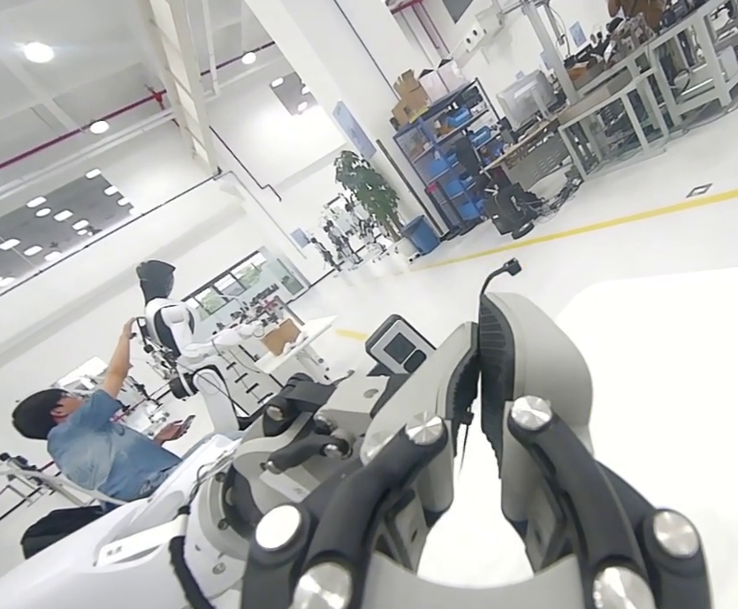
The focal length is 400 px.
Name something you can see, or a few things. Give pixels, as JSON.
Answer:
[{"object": "thin black zip tie", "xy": [511, 266]}]

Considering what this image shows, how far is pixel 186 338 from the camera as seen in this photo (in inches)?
110.12

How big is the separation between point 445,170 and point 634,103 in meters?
2.34

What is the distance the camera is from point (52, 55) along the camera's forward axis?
6.07 m

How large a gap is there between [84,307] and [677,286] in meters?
7.40

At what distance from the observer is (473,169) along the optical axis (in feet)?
15.25

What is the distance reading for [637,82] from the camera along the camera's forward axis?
2970 mm

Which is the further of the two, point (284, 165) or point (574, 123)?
point (284, 165)

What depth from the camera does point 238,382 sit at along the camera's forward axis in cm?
356.0

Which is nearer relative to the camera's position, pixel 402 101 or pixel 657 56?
pixel 657 56

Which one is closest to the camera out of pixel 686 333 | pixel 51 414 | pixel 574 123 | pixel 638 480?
pixel 638 480

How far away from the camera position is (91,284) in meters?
6.68

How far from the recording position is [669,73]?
3027 mm

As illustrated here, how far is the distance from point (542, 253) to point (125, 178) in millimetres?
6398

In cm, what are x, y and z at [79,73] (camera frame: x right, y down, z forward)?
(-356.3, -299.2, 650.5)

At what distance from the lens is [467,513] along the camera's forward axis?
1.488 ft

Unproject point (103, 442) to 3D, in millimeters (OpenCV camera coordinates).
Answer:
(-1190, 665, 2270)

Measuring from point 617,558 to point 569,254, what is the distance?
293.6 cm
